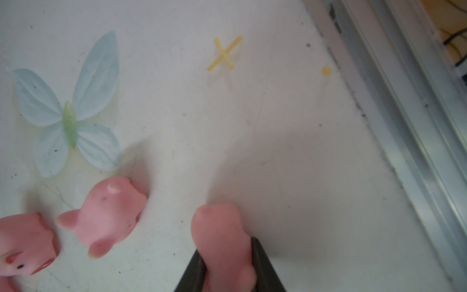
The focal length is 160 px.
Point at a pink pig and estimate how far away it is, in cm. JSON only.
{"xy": [103, 223], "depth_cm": 9.2}
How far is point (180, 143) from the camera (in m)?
0.103
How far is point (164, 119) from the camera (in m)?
0.104
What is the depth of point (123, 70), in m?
0.108
